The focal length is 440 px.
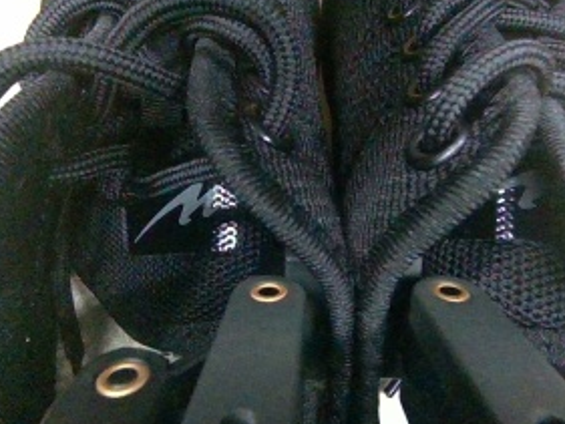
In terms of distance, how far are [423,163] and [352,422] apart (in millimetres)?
50

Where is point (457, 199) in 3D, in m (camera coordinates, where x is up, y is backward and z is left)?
(0.002, -0.076, -0.031)

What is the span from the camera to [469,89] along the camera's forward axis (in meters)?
0.081

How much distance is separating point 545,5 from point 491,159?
0.047 meters

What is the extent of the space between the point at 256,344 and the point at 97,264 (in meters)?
0.051

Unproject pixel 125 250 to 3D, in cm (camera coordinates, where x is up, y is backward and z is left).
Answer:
(-0.8, -9.5, 3.4)

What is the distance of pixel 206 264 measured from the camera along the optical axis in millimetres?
91

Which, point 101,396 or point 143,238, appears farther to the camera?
point 143,238

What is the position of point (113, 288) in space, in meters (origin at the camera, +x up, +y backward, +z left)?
(-0.017, -0.096, 0.037)

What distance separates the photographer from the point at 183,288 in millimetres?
91

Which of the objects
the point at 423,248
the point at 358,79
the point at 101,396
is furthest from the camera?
the point at 358,79

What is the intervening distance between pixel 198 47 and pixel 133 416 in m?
0.068

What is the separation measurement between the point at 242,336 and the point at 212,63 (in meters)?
0.053

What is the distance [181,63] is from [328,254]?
49 millimetres

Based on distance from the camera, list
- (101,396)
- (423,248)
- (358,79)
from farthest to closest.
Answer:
(358,79) → (423,248) → (101,396)

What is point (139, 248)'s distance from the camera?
0.094 metres

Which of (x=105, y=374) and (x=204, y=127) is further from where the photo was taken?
(x=204, y=127)

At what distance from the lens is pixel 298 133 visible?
9.0 cm

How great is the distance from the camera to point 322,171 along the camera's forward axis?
0.092m

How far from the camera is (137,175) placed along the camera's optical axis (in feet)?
0.307

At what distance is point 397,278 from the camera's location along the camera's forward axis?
80 millimetres

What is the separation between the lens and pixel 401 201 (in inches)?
3.28
